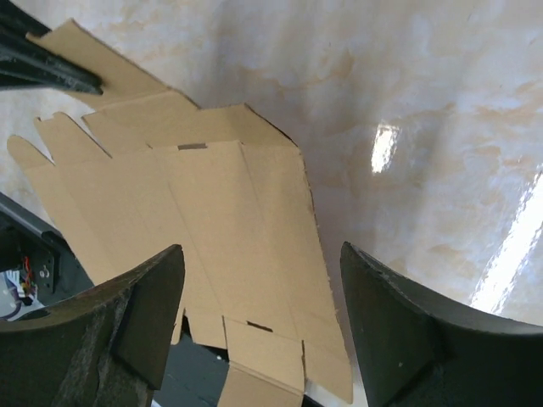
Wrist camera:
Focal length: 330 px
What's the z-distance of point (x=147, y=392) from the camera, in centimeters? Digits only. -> 10.1
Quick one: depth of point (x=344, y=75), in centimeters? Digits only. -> 23.8
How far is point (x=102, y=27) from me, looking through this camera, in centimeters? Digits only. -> 34.7
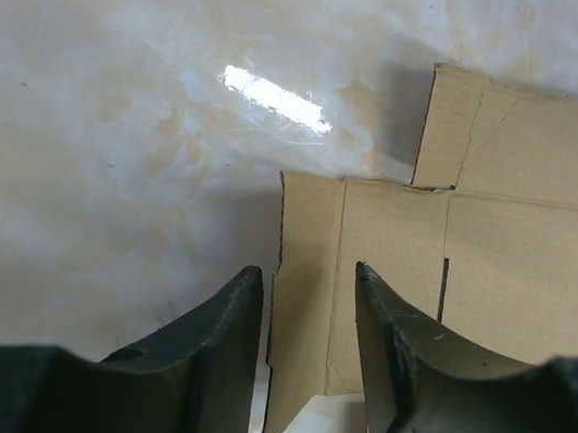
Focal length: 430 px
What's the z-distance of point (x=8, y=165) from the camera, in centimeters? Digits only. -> 13.5
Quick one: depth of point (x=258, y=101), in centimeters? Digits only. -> 15.8
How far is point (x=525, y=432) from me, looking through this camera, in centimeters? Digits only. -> 3.5
